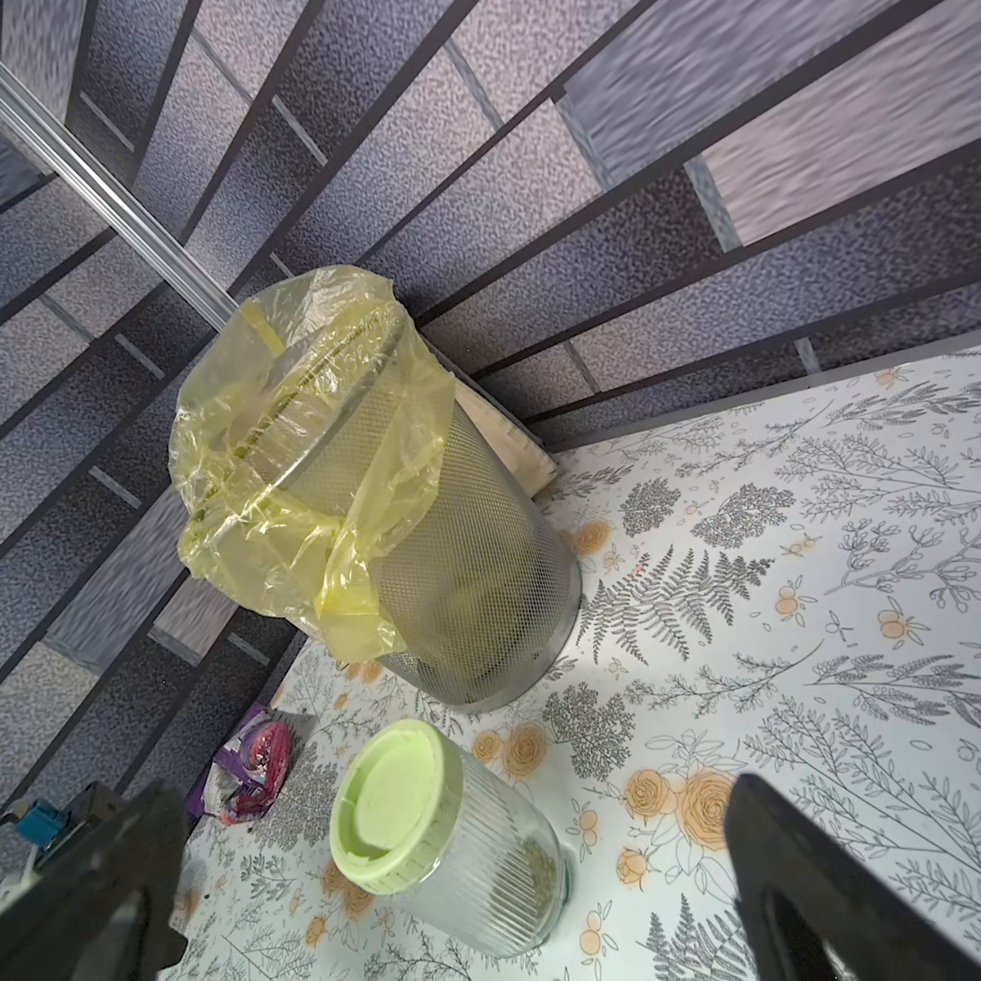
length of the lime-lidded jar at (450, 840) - 15 cm
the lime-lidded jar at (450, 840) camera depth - 28 cm
